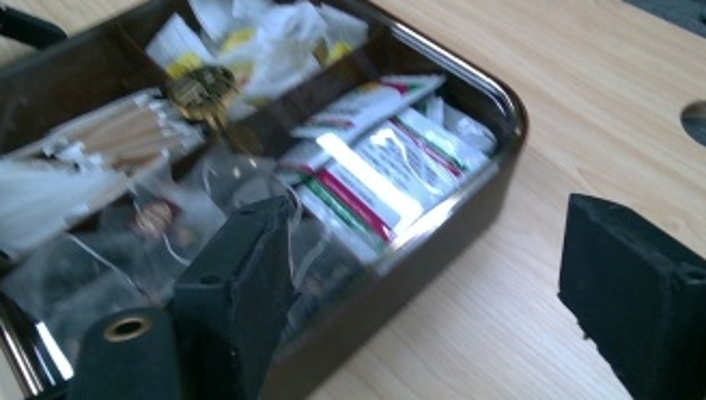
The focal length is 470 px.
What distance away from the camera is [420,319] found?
245 millimetres

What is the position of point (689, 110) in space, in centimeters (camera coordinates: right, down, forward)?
(24.1, -6.4, 31.4)

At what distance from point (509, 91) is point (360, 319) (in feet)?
0.466

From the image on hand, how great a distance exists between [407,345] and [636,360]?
0.572 feet

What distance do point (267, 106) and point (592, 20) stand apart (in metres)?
0.287

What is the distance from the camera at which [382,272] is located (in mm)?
196

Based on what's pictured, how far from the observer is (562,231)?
0.267 meters

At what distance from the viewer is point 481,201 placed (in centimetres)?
23.0

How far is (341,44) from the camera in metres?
0.318

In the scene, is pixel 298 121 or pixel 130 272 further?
pixel 298 121

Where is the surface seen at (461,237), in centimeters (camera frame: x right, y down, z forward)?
(5.8, 2.0, 24.4)

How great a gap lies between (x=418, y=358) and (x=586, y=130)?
19.5 centimetres

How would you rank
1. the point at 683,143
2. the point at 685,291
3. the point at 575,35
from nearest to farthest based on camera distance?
the point at 685,291
the point at 683,143
the point at 575,35

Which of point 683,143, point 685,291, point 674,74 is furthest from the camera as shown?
point 674,74

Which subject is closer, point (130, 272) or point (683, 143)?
point (130, 272)

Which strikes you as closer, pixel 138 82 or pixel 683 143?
pixel 683 143

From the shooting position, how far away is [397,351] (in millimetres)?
238

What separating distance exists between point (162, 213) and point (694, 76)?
374mm

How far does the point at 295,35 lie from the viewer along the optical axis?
0.309 metres

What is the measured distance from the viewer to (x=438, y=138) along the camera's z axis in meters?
0.245

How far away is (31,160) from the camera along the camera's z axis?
11.01 inches

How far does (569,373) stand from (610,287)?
173 mm

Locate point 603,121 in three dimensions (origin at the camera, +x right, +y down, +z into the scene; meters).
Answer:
(0.175, -0.055, 0.312)
